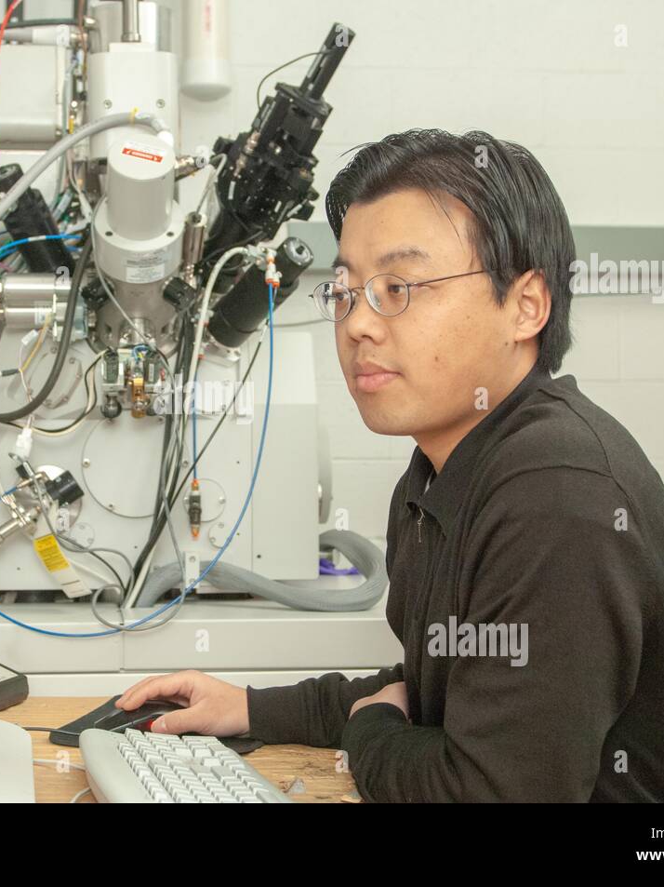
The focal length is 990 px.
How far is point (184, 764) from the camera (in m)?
0.88
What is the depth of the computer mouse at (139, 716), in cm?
114.5
